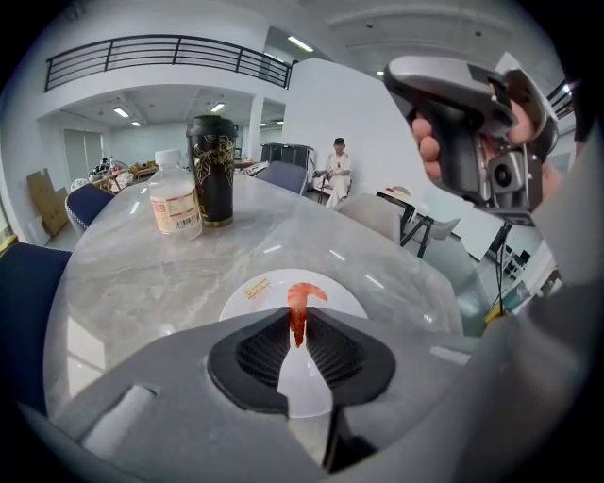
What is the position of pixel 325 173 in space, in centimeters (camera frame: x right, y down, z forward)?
(40.6, -109.8, 219.8)

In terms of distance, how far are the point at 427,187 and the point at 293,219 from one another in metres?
2.838

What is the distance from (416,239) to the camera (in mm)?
1288

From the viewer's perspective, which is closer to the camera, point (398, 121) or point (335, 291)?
point (335, 291)

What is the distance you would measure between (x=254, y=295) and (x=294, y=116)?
4.483 m

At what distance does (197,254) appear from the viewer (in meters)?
0.197

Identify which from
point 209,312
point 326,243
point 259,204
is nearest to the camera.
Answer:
point 209,312

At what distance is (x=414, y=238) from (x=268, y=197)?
5.234ft

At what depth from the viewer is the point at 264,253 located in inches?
9.12

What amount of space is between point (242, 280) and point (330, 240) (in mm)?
194

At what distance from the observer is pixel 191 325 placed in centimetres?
11.3

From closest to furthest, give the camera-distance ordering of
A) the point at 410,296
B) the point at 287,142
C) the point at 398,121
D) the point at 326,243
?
the point at 410,296, the point at 326,243, the point at 398,121, the point at 287,142

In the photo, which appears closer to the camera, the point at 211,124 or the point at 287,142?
the point at 211,124

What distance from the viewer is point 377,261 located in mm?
259

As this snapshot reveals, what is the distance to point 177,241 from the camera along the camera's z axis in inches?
7.78

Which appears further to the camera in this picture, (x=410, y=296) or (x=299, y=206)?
(x=299, y=206)

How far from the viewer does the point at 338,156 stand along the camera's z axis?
2.171 m

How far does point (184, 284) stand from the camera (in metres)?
0.150

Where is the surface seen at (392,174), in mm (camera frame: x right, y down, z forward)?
(1696, -1201, 2241)

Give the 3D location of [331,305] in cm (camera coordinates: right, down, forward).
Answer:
(3.9, 8.2, 16.6)

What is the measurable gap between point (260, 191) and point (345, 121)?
10.425 feet

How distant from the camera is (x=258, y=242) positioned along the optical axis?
251 millimetres

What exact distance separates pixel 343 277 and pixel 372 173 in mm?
2949
